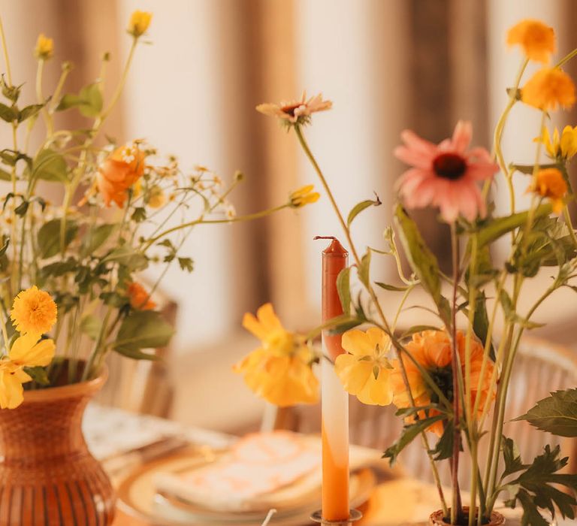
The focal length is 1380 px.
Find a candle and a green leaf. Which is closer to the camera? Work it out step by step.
Candle: at (334, 398), depth ≈ 110.6 cm
Green leaf: at (421, 261), depth ≈ 97.0 cm
Depths: 97.0 < 110.6
Closer to the camera: green leaf
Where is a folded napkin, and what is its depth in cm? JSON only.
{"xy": [258, 474], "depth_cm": 152.9}
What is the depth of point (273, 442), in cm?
162.0
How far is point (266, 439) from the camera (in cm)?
163.1
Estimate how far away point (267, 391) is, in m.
0.919
